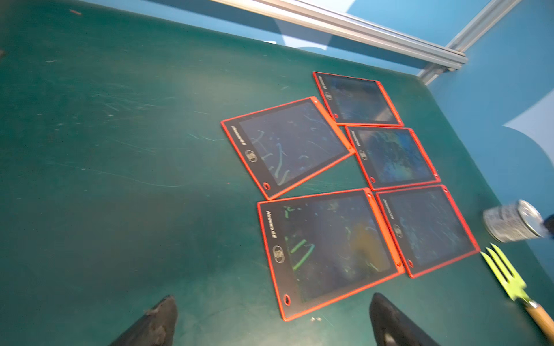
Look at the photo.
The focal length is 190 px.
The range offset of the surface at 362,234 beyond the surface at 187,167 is 5 centimetres.
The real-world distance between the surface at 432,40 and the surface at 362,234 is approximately 60 centimetres.
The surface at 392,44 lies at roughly 47 centimetres from the camera.
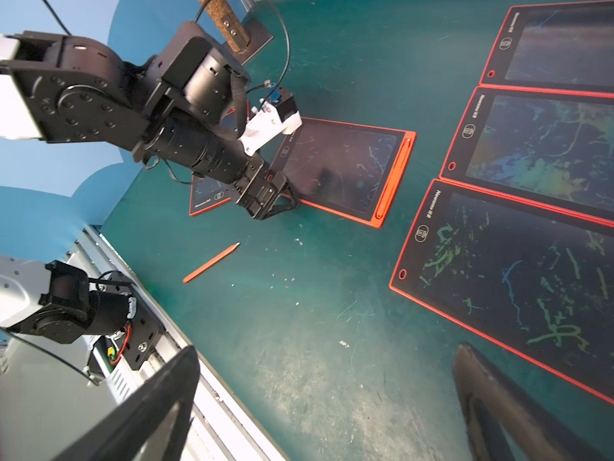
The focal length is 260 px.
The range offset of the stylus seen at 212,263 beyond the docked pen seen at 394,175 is 9 centimetres.
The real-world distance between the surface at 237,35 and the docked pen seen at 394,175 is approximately 53 centimetres.
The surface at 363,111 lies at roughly 42 centimetres from the camera.
